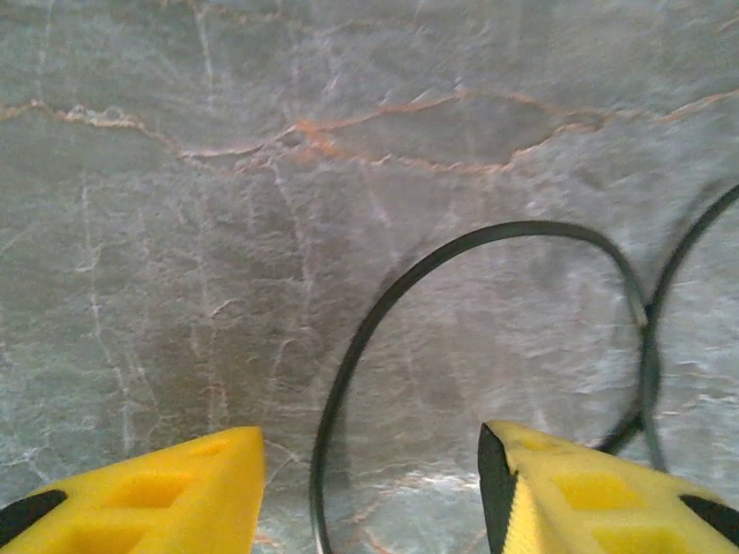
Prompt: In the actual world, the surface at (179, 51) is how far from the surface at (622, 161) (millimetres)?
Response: 104

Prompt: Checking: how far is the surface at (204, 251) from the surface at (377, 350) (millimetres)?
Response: 43

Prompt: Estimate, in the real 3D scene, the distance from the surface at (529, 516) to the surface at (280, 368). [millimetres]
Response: 57

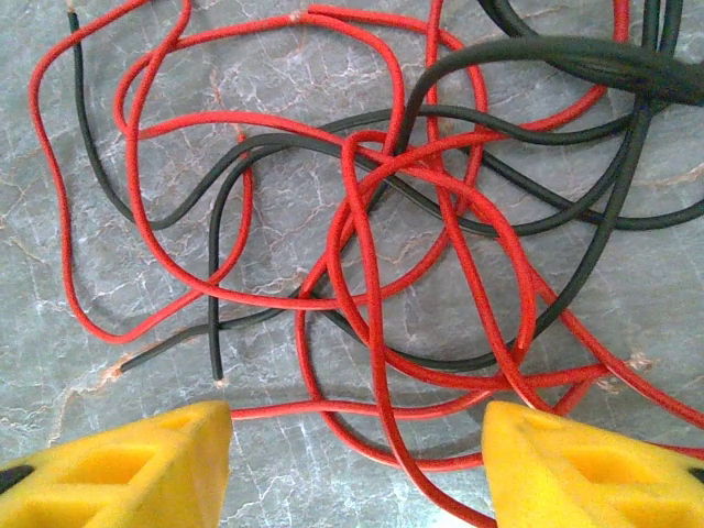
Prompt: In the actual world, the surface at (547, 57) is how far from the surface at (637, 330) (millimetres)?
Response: 78

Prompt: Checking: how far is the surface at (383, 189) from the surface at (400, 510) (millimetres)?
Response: 96

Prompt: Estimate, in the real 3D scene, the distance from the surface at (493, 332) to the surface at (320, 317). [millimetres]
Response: 58

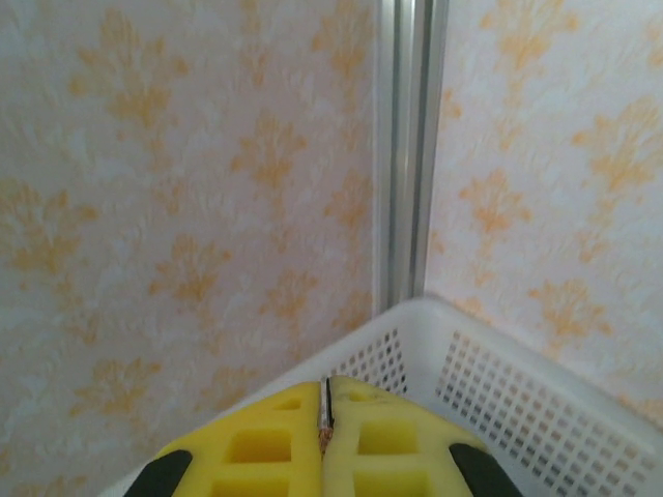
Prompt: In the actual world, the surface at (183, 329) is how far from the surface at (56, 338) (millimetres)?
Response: 78

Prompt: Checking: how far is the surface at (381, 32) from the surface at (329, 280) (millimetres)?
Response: 200

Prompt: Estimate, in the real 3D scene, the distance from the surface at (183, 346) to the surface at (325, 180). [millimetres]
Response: 161

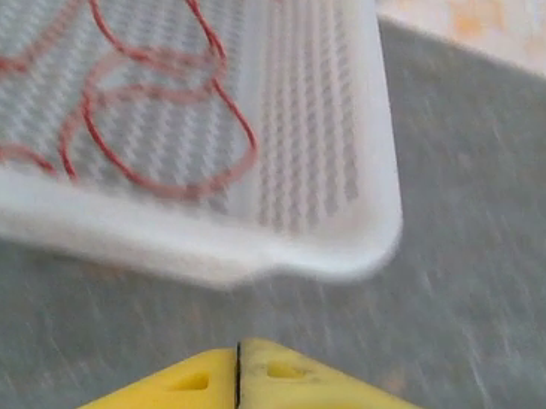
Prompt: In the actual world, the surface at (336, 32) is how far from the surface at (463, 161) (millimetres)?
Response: 188

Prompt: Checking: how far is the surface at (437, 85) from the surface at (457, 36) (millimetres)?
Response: 82

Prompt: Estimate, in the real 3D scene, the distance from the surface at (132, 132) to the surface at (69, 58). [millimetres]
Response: 64

